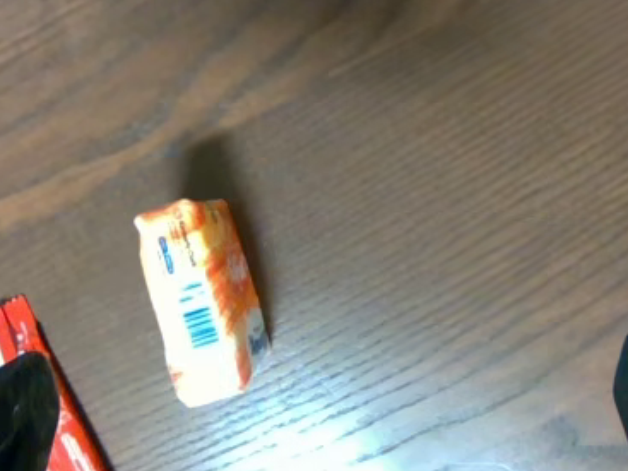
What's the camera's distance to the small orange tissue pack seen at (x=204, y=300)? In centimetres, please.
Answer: Maybe 20.4 centimetres.
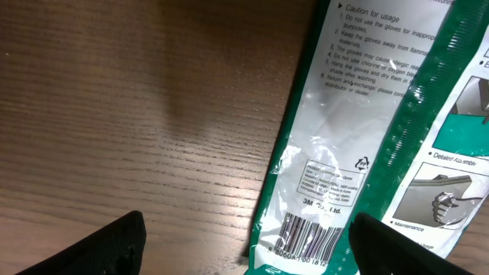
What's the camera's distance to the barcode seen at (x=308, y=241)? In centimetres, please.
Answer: Maybe 15.2 centimetres.
